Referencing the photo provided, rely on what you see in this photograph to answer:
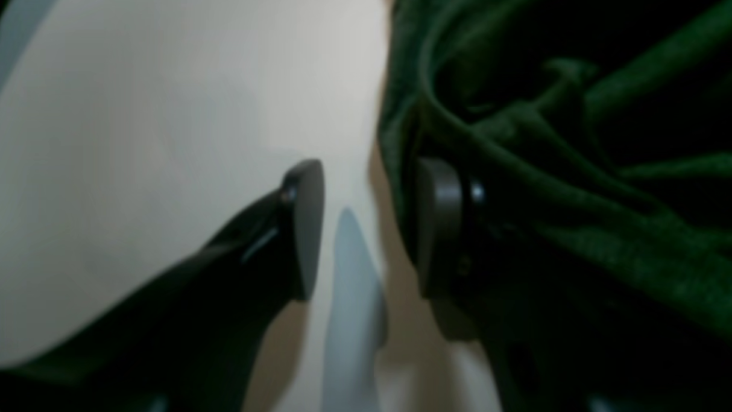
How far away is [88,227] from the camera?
140 millimetres

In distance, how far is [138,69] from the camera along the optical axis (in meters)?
0.139

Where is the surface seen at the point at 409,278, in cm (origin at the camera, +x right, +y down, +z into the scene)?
(1.4, 2.3, 10.2)

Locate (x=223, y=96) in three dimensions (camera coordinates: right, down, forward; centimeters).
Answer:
(-5.3, -4.1, 12.5)

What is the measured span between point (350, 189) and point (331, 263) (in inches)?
1.00

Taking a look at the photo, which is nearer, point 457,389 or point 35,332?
point 457,389

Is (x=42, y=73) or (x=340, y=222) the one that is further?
(x=42, y=73)

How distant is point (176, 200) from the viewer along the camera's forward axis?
129 millimetres

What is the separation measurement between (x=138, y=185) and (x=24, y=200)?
67 millimetres

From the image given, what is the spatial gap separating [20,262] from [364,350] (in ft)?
0.547

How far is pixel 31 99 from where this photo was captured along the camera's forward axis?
15.5 centimetres

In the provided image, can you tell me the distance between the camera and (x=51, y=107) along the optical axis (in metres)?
0.154

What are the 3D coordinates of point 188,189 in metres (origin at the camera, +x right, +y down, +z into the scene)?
(-0.067, -0.006, 0.128)

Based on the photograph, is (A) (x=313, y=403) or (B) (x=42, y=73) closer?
(A) (x=313, y=403)

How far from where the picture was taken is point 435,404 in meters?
0.097

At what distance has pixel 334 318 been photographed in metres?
0.106

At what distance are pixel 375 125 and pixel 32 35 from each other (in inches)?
7.06

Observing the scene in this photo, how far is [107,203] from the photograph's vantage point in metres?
0.138

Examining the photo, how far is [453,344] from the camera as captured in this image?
0.317 ft

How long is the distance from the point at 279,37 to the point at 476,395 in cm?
13.5

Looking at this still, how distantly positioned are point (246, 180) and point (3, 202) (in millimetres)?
134
